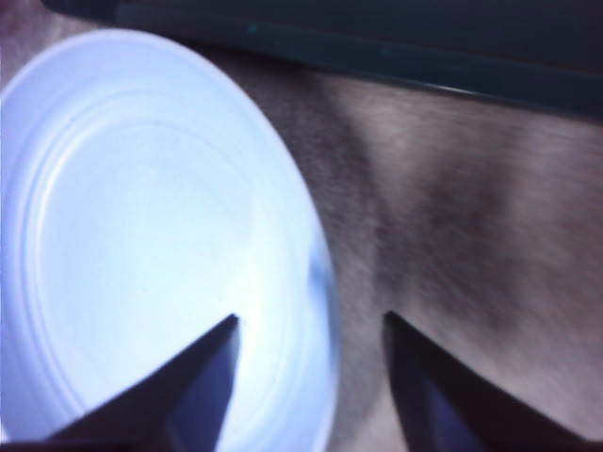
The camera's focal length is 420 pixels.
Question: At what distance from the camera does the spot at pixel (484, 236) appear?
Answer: 0.122 m

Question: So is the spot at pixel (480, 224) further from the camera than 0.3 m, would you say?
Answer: No

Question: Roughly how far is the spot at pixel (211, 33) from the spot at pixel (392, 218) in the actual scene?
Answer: 0.092 m

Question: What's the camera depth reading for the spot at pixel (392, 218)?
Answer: 0.133 m

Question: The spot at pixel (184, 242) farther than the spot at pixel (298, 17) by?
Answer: 0.031 m

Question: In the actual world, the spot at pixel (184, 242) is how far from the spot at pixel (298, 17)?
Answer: 0.093 m

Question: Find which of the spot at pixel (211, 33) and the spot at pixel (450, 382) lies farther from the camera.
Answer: The spot at pixel (211, 33)

